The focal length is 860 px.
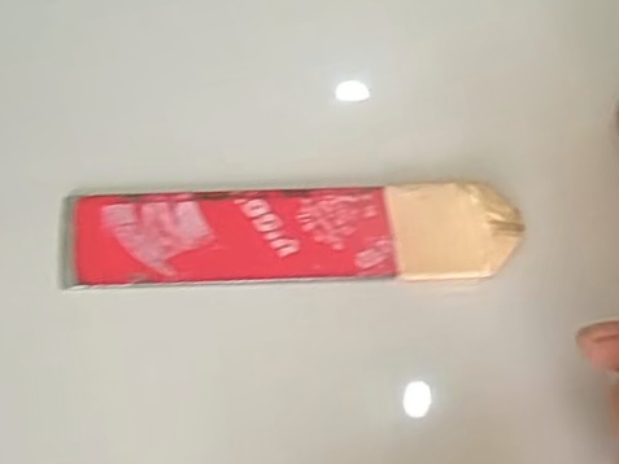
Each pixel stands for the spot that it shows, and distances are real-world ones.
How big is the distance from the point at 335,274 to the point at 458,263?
0.044 meters

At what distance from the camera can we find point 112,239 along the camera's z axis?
29.9 cm

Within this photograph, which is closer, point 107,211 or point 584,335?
point 584,335

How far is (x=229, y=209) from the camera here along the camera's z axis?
311 mm

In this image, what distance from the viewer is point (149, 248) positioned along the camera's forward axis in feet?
0.981

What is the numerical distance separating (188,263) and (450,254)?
9.3 cm

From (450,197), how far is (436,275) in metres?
0.032

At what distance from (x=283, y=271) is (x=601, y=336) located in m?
0.106

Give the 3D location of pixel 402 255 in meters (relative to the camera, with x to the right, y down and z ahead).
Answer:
(0.033, 0.009, 0.309)

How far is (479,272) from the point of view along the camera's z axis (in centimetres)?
30.8

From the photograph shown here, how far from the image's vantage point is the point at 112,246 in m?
0.297

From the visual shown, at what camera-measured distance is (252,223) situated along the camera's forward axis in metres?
0.309

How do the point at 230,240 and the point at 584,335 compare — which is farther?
the point at 230,240

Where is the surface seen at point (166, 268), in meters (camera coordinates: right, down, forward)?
(-0.049, 0.013, 0.297)

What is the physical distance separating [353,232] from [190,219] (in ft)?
0.193

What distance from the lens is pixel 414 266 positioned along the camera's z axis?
30.7 cm

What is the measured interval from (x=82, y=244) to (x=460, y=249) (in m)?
0.133

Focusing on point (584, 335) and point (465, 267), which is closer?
point (584, 335)

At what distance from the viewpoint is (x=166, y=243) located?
301mm

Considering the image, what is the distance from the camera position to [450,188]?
12.62 inches

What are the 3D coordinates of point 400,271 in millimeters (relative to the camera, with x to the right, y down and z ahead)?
(32, 14, 307)
